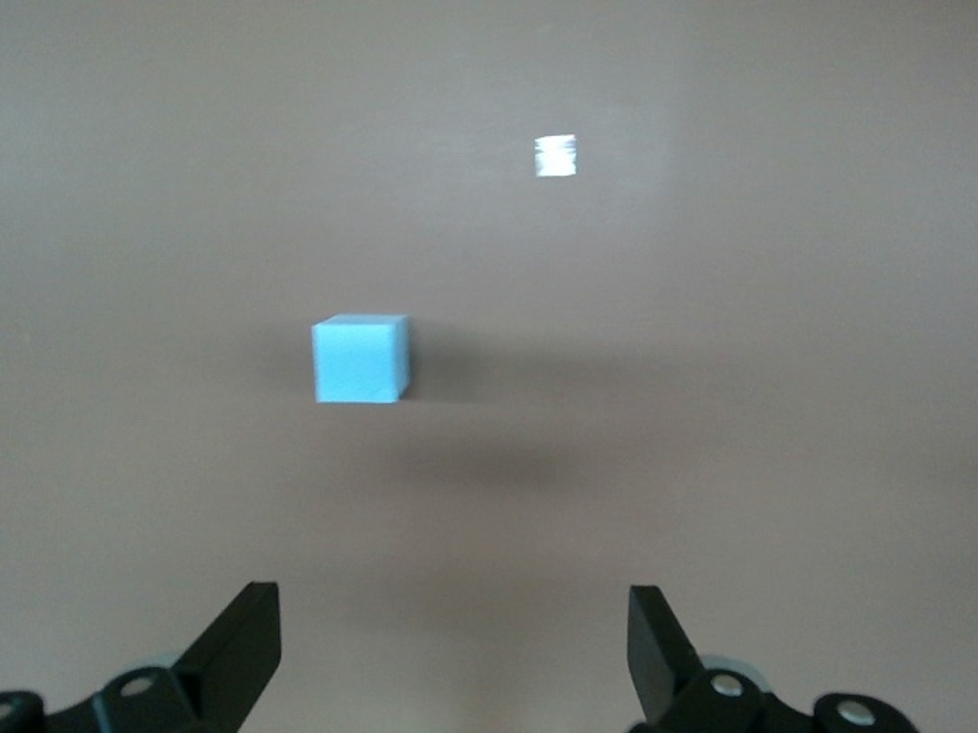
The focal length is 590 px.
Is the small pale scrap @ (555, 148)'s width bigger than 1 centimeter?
Yes
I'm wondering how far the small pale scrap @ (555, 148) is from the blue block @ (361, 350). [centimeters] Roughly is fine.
22
